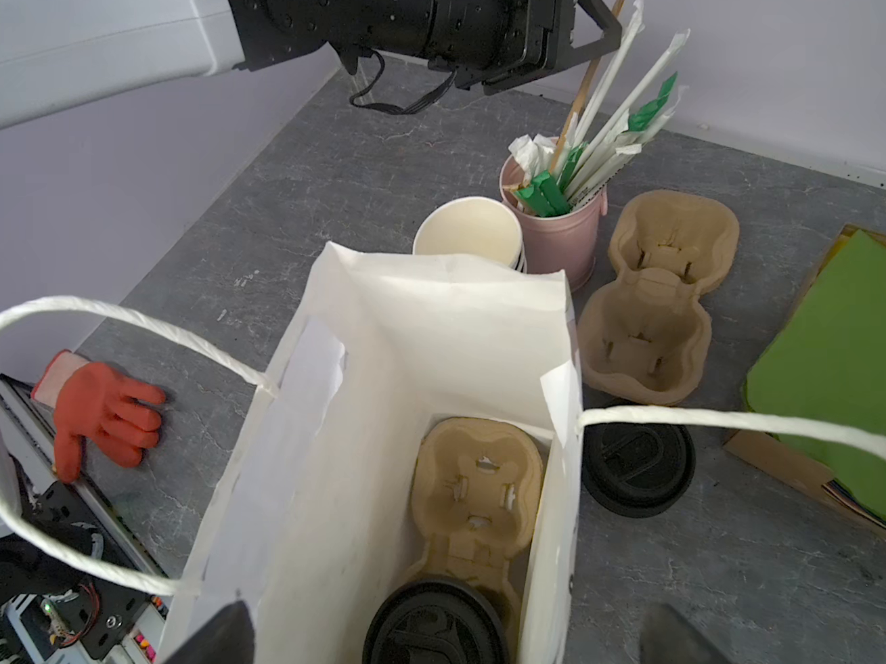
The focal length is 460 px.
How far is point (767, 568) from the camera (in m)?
0.353
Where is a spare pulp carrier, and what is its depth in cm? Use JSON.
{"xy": [659, 296], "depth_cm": 40.8}
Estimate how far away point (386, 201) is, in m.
0.608
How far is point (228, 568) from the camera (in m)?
0.183
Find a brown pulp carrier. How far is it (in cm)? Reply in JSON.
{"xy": [476, 486], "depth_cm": 41.5}
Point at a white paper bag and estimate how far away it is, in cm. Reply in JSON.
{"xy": [421, 317], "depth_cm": 24.8}
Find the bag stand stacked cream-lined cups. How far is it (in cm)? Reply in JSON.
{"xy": [466, 229], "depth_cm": 39.4}
